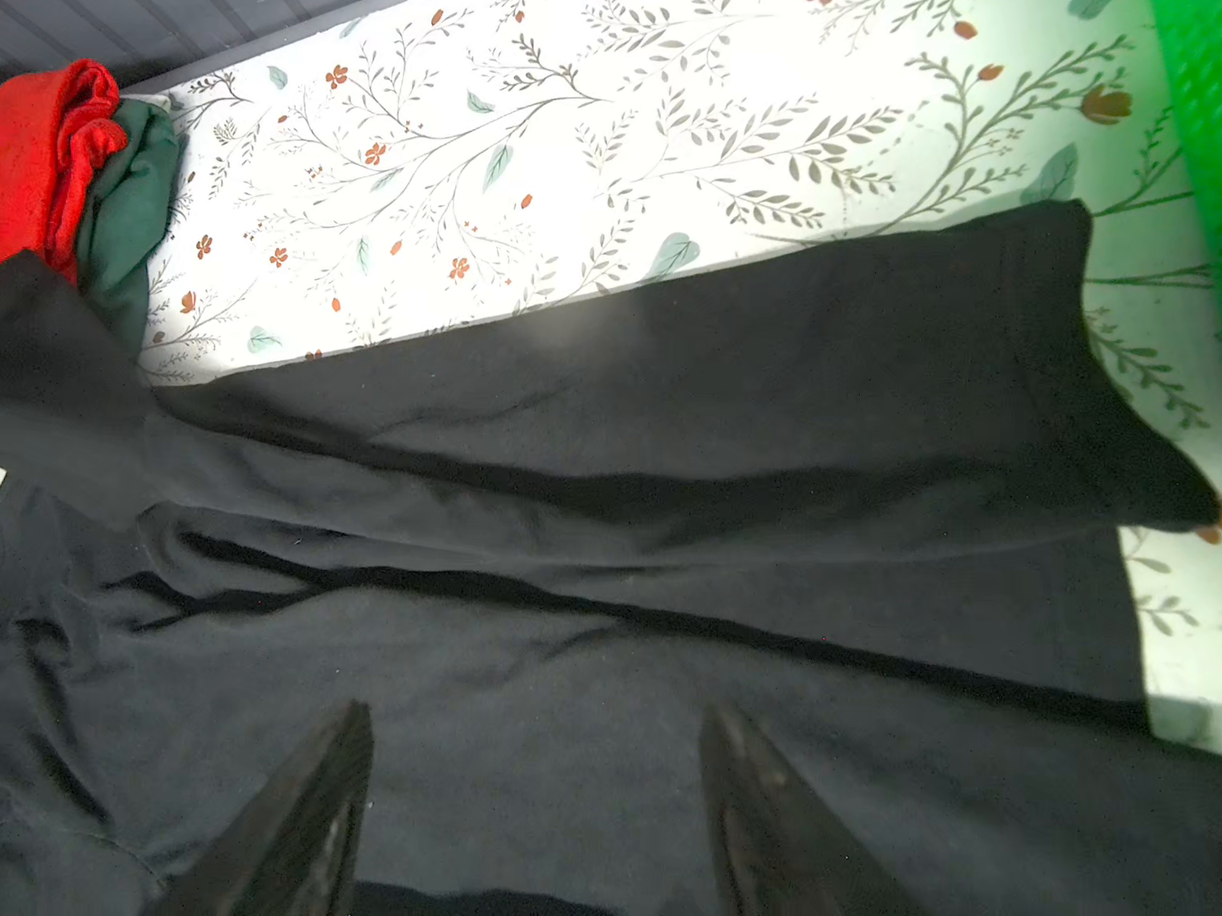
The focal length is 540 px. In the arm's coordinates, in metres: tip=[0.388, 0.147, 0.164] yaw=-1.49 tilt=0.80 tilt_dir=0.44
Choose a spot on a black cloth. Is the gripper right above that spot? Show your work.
Black cloth: at (780, 486)
Where the gripper would land: (653, 643)
Offset right in the image ≈ 0.056 m
Offset up in the image ≈ 0.060 m
Image right, in the arm's axes = (cos(yaw), sin(yaw)) = (cos(-1.49), sin(-1.49)) = (0.081, -0.997)
Image up, in the arm's axes = (-sin(yaw), cos(yaw)) = (0.997, 0.081)
Move = offset right × image right + offset up × image up = 0.056 × (0.081, -0.997) + 0.060 × (0.997, 0.081) = (0.064, -0.051) m
New position = tip + move = (0.388, 0.147) + (0.064, -0.051) = (0.452, 0.096) m
Length of the move = √(0.064² + (-0.051)²) = 0.082 m
Lined up (within 0.02 m)? 0.082 ≥ 0.02, so no
